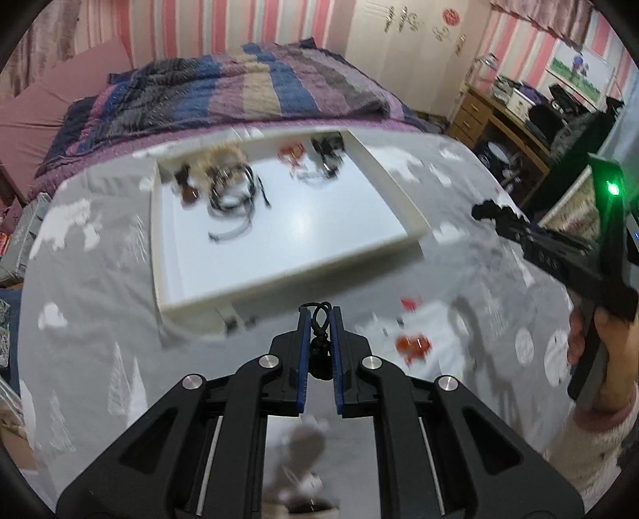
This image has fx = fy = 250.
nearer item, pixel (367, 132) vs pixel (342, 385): pixel (342, 385)
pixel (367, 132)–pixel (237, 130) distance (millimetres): 265
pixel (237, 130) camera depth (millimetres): 400
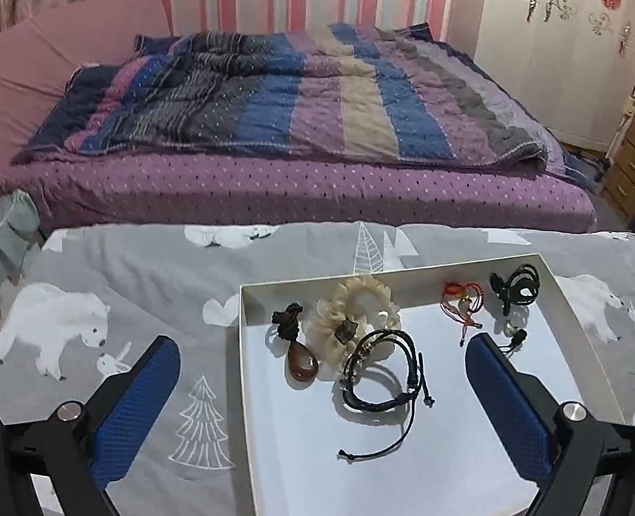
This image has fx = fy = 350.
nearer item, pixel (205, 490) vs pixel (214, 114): pixel (205, 490)
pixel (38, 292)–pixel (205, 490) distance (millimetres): 289
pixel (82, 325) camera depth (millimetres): 292
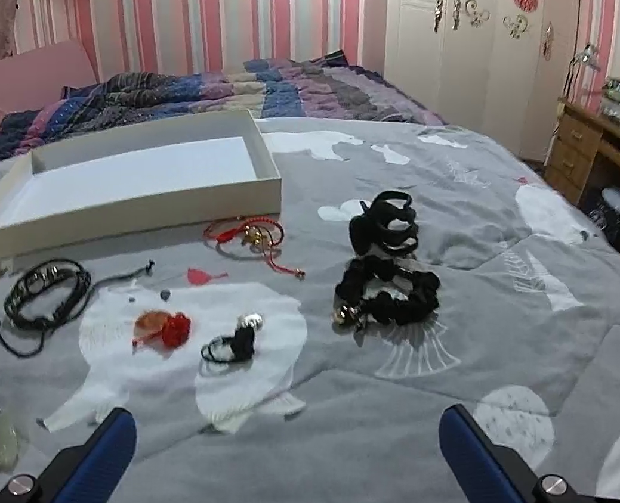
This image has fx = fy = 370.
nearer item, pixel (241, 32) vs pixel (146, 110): pixel (146, 110)
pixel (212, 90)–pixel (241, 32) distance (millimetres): 1298
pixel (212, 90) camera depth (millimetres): 1601
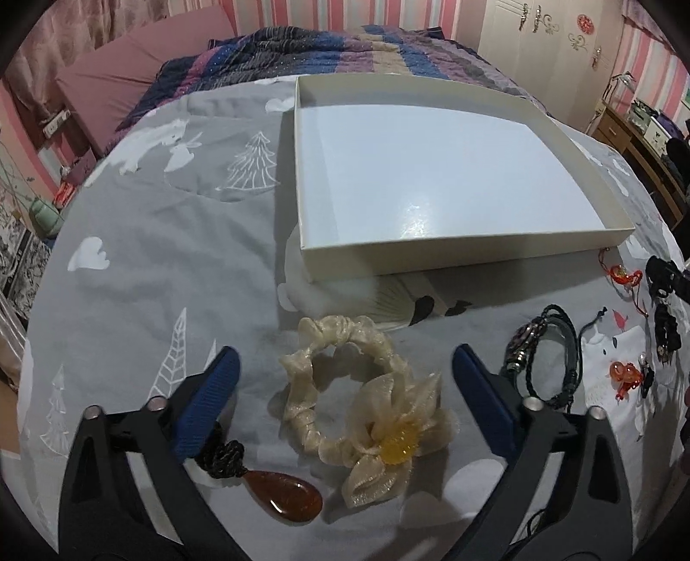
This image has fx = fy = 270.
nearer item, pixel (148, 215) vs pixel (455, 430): pixel (455, 430)
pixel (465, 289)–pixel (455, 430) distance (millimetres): 80
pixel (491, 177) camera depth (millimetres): 200
